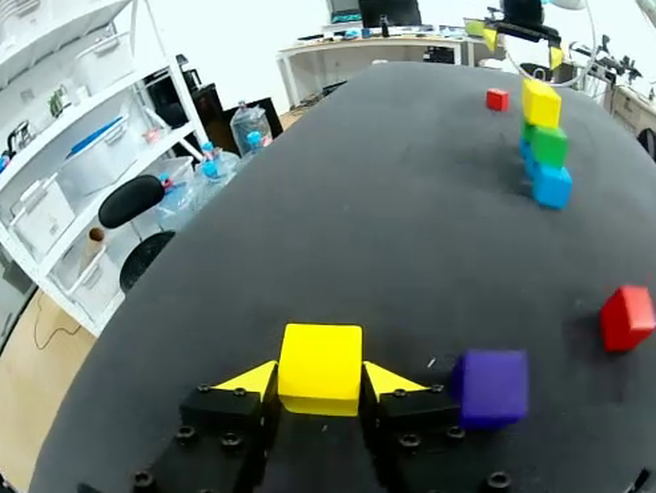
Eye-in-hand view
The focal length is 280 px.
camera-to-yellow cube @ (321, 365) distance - 10.2 centimetres
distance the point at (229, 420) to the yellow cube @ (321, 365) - 4.5 centimetres
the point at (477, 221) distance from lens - 19.5 centimetres
